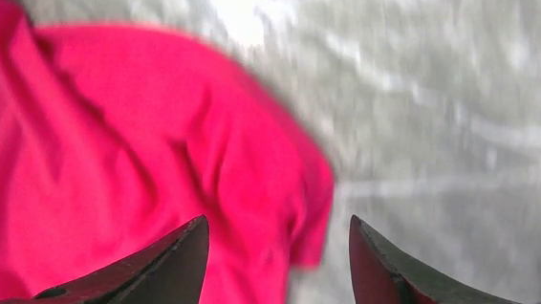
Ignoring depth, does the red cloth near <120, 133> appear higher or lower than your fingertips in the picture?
higher
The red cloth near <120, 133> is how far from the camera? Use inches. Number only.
9.2
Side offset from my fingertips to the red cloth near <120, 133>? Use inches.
left by 4.0
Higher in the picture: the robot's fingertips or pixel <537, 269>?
the robot's fingertips
